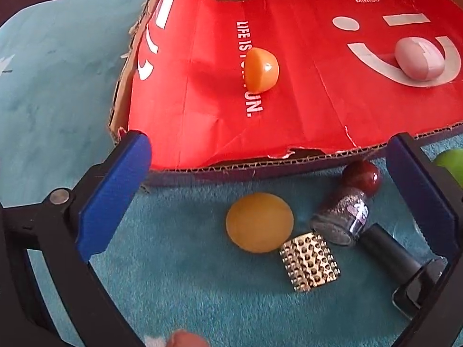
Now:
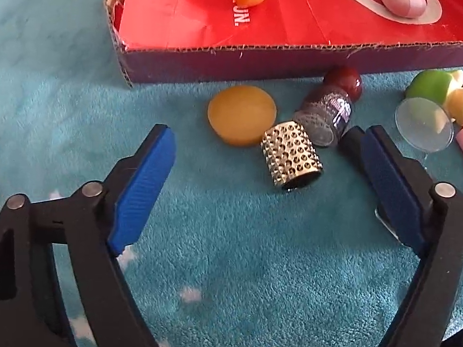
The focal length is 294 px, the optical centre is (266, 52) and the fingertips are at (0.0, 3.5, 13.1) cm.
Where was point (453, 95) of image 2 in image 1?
out of view
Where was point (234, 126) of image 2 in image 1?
[252, 238]
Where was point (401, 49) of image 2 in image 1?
[420, 140]
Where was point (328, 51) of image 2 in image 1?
[342, 158]
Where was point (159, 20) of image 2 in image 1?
[168, 124]
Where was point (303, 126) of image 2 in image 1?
[320, 234]
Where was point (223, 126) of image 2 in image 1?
[241, 237]
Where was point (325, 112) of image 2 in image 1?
[342, 219]
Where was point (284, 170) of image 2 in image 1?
[303, 281]
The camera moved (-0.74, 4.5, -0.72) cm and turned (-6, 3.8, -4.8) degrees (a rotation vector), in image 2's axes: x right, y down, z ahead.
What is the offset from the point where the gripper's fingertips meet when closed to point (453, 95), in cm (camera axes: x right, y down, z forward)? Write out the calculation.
Same point in image 1: out of view, so can't triangulate
Estimated depth ≈ 15.5 cm
Right of the camera ≈ 11.7 cm
Down from the camera ≈ 2.7 cm
Offset = (right, down, depth) - fingertips = (11.7, 2.7, 15.5) - (0.0, 3.5, 13.1) = (11.7, -0.8, 2.4) cm
Between the fingers? no
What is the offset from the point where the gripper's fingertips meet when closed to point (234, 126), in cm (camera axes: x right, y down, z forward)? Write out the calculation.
Same point in image 1: (252, 238)
Lens distortion: too large to triangulate
Estimated depth ≈ 15.0 cm
Right of the camera = (x - centre x) * depth / focal length = (234 - 266) * 15.0 / 294 = -1.6 cm
Down from the camera = (y - centre y) * depth / focal length = (126 - 52) * 15.0 / 294 = 3.8 cm
Offset = (right, down, depth) - fingertips = (-1.6, 3.8, 15.0) - (0.0, 3.5, 13.1) = (-1.6, 0.3, 1.9) cm
Between the fingers? no
